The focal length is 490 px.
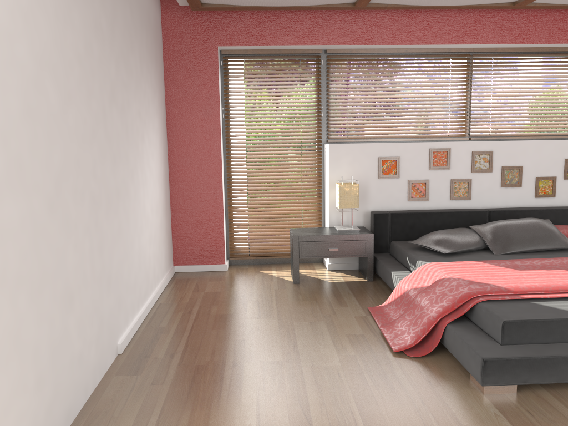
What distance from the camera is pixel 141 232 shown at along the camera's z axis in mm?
3511

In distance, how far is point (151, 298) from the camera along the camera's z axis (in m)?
3.73

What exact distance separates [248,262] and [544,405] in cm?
318

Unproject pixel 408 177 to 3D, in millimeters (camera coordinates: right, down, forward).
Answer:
(1176, -338, 4647)

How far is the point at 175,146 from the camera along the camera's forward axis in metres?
4.59

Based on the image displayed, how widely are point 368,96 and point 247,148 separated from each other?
128 centimetres

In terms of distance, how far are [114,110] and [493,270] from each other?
8.64ft

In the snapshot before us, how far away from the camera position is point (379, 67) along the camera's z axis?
477 cm

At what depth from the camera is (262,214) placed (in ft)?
16.1

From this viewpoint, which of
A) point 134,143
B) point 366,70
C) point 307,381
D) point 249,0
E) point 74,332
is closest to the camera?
point 74,332

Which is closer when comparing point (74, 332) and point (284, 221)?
point (74, 332)

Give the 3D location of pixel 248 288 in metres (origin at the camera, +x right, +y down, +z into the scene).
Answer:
(-0.30, 0.64, 4.17)

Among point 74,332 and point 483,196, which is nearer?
point 74,332

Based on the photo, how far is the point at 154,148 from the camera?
158 inches

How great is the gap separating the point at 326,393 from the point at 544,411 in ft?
3.18

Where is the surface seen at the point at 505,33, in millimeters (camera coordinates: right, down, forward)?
(2077, -1687, 4612)

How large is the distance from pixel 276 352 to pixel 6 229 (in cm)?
168

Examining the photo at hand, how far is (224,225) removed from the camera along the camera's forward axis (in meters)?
4.83

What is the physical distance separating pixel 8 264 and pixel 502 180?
4.30 m

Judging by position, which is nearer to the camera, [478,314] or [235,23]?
[478,314]

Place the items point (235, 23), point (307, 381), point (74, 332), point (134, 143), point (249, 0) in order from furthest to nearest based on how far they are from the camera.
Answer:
point (235, 23) → point (249, 0) → point (134, 143) → point (307, 381) → point (74, 332)

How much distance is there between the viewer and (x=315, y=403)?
2287 millimetres

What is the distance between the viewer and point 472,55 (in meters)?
4.84
